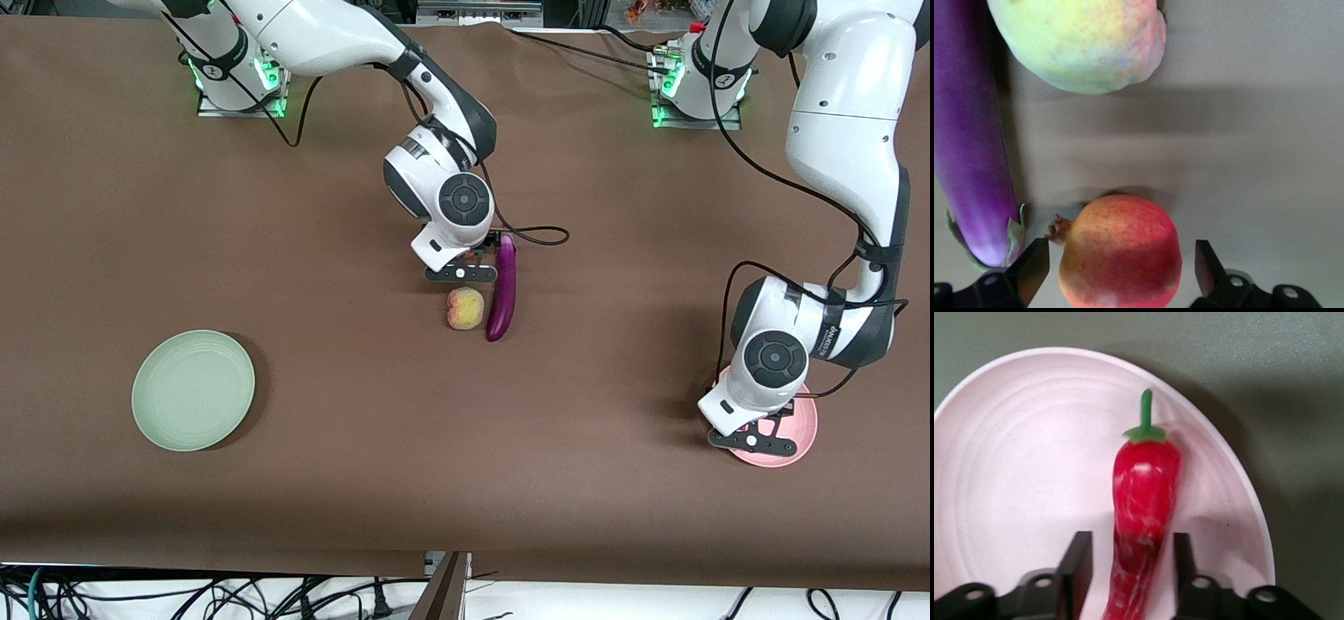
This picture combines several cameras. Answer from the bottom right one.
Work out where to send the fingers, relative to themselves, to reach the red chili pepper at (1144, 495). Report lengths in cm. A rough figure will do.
right: 1, up: 3 and back: 1
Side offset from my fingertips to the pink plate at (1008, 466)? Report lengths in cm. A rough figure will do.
left: 7
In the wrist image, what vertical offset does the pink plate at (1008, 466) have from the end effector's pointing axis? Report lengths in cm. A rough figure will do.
up: 3
